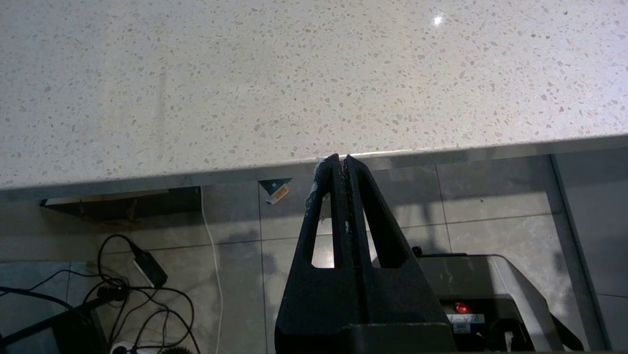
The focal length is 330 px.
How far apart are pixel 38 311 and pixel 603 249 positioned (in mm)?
1671

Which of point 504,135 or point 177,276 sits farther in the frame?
point 177,276

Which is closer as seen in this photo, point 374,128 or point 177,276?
point 374,128

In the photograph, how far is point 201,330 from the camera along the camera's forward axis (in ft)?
3.259

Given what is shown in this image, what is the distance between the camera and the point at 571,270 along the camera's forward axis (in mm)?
1012

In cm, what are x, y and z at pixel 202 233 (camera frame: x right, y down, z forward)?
(-36.6, 18.7, 106.8)

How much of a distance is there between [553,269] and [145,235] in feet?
4.316

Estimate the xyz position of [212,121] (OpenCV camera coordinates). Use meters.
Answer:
(-0.078, -0.043, 0.251)

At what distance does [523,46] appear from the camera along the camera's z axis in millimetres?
267

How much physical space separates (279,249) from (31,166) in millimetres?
847

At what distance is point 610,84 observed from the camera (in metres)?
0.257

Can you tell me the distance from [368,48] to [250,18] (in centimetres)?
10.2

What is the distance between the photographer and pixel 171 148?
0.245 metres

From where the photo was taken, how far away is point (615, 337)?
0.896 metres

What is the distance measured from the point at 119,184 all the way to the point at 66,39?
137mm

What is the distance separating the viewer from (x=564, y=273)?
3.307 ft

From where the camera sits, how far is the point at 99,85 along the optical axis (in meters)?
0.260

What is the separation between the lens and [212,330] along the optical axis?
3.256ft

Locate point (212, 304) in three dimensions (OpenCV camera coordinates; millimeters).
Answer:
(-318, 399, 1012)

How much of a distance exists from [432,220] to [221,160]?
0.954 m

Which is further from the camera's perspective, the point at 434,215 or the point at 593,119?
the point at 434,215
